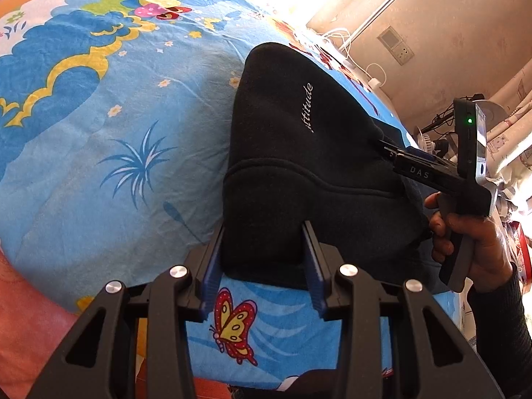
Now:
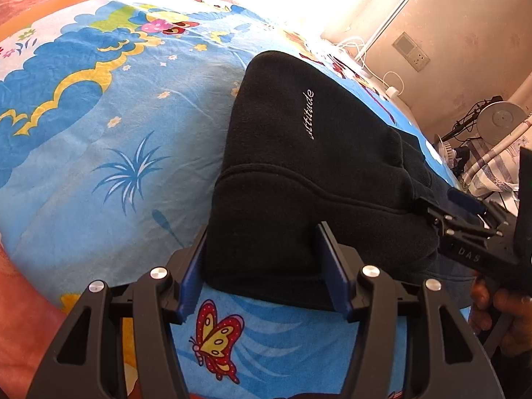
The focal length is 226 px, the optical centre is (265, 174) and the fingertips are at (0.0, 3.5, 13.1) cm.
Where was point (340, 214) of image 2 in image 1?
[339, 203]
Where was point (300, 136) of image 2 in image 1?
[301, 131]
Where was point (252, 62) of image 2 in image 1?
[251, 54]
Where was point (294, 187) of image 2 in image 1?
[300, 180]
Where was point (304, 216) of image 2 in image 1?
[310, 207]
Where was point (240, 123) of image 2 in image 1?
[246, 117]
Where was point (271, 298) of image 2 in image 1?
[279, 282]
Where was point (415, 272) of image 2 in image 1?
[400, 259]
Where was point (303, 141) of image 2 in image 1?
[304, 136]
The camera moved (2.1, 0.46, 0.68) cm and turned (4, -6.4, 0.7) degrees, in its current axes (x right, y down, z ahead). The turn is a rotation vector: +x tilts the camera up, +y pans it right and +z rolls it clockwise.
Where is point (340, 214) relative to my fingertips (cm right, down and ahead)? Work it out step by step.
Match in image 1: (339, 203)
Lens distortion: small
With the camera's turn undone = (339, 203) rotated by (-4, 6.4, -0.7) degrees = (370, 220)
Disparity in x = 370 − 340 = 30 px
Pixels from centre = 370 − 265 = 105 px
Depth = (focal length × move right − pixels from centre × move ahead) / disparity = (226 × 2.1 − 105 × 0.68) / 30 = (474.6 − 71.4) / 30 = 403.2 / 30 = 13.4 cm
Right of the camera ≈ 4.7 cm
Down from the camera ≈ 2.5 cm
From the fingertips = (right, down, depth) − fingertips = (4.7, 2.5, 13.4) − (0.0, 3.5, 13.1) = (4.7, -1.0, 0.3) cm
Between the fingers? maybe
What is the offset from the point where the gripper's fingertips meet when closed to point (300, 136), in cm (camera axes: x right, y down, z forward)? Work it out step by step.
Match in image 1: (301, 131)
Lens distortion: small
With the camera's turn undone = (301, 131) rotated by (-4, 6.4, -0.7) degrees = (326, 146)
Disparity in x = 326 − 300 = 26 px
Pixels from centre = 326 − 265 = 61 px
Depth = (focal length × move right − pixels from centre × move ahead) / disparity = (226 × 2.1 − 61 × 0.68) / 26 = (474.6 − 41.48) / 26 = 433.12 / 26 = 16.7 cm
Right of the camera = (x − centre x) × depth / focal length = (300 − 265) × 16.7 / 226 = 2.6 cm
Down from the camera = (y − centre y) × depth / focal length = (136 − 174) × 16.7 / 226 = -2.8 cm
From the fingertips = (right, down, depth) − fingertips = (2.6, -2.8, 16.7) − (0.0, 3.5, 13.1) = (2.6, -6.3, 3.6) cm
Between the fingers? no
